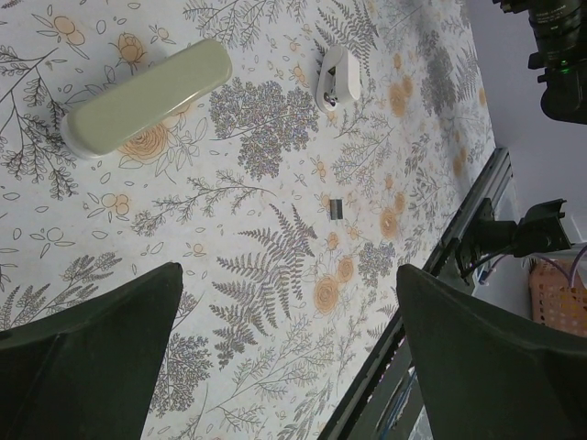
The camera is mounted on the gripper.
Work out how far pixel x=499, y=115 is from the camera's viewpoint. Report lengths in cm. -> 82.3 centimetres
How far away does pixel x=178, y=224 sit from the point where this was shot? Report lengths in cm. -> 26.1 centimetres
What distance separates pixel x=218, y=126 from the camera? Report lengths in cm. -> 28.7 centimetres
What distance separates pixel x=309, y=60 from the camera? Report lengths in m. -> 0.366 metres
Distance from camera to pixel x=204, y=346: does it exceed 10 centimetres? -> yes
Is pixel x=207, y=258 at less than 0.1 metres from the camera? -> no
